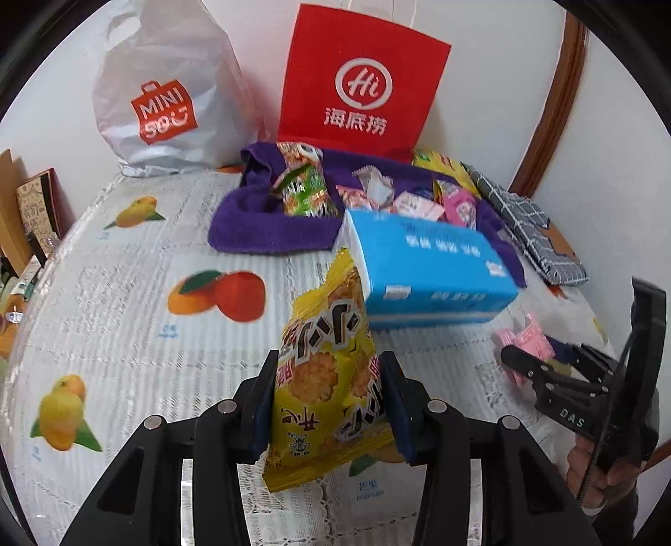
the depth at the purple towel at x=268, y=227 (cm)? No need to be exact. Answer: 21 cm
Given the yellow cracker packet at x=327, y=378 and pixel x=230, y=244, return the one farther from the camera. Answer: Pixel x=230, y=244
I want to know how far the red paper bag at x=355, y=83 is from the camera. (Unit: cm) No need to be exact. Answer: 28 cm
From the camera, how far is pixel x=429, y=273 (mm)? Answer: 170 mm
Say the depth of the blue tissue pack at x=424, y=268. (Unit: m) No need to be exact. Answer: 0.17 m
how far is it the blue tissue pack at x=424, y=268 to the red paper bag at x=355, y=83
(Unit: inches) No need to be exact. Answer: 12 in
